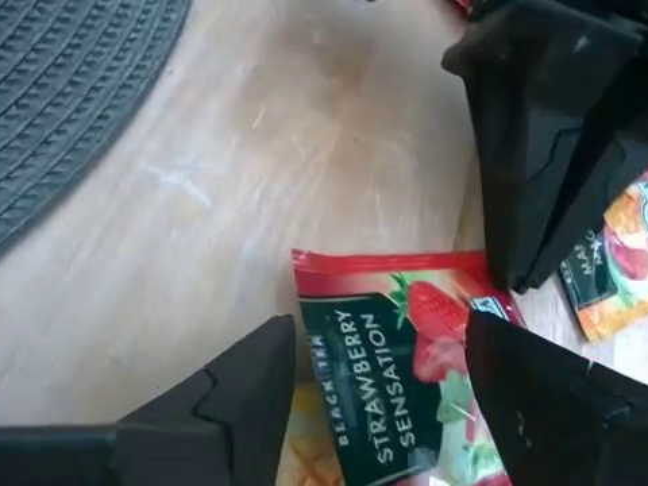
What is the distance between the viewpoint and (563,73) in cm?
11.2

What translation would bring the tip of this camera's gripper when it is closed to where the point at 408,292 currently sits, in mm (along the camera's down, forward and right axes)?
(-7, 7, 9)

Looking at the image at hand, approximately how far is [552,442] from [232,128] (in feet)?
0.341

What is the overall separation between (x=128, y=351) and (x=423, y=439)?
2.83 inches

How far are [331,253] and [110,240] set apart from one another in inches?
2.19

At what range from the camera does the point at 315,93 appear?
13.5 centimetres

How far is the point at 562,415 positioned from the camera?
66mm

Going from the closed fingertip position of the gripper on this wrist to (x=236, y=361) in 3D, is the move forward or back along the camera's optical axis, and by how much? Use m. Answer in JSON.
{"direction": "back", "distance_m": 0.031}

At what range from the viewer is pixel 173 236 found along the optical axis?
4.28 inches

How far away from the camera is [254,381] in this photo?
0.071 meters

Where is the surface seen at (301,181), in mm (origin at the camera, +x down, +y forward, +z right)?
(-17, 125, -6)

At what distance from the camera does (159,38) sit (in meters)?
0.120

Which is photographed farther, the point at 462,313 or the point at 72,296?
the point at 462,313

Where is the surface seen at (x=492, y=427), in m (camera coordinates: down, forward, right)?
(0.039, 0.091, 0.036)

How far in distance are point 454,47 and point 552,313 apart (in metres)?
0.098

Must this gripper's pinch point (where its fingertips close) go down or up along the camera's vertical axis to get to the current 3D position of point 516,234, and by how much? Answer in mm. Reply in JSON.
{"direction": "up", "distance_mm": 23}

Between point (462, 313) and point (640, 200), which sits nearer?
point (462, 313)

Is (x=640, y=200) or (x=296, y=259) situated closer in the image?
(x=296, y=259)

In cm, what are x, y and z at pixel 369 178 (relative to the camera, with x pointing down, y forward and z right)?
(-2.0, 13.4, 1.4)

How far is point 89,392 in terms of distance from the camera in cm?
9.4

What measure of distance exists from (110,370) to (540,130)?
0.123 metres

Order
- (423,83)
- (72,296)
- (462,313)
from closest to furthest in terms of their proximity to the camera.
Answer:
1. (72,296)
2. (462,313)
3. (423,83)

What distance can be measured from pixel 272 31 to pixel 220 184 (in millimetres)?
54

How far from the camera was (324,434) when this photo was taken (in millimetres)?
108

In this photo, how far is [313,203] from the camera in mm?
125

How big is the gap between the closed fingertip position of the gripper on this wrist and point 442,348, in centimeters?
2.0

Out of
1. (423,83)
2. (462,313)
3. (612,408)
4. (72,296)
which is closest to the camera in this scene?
(612,408)
